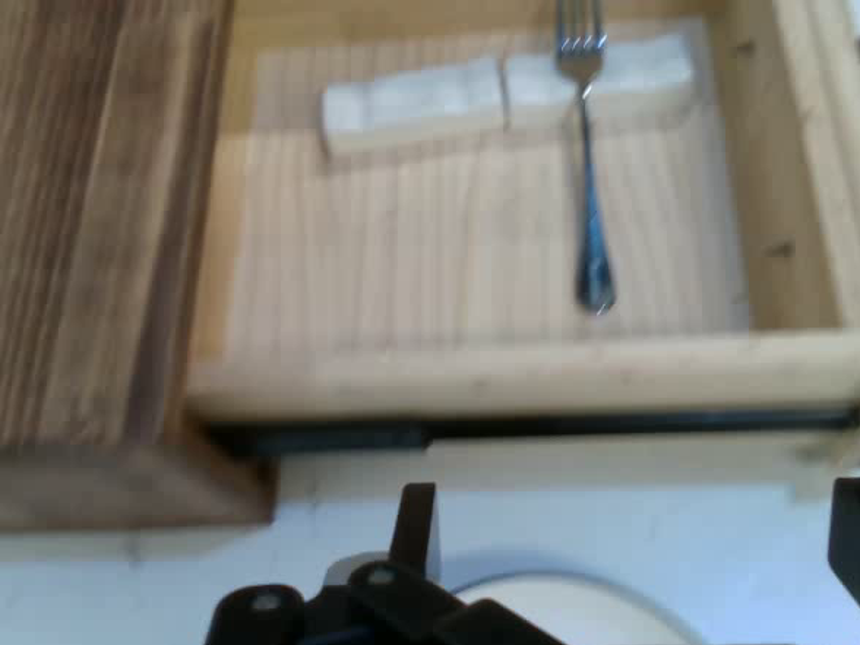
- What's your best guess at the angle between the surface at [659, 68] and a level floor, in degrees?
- about 4 deg
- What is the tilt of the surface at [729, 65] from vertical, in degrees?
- about 12 deg
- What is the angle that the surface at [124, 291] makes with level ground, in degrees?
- about 4 deg
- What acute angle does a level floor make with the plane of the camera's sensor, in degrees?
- about 30 deg
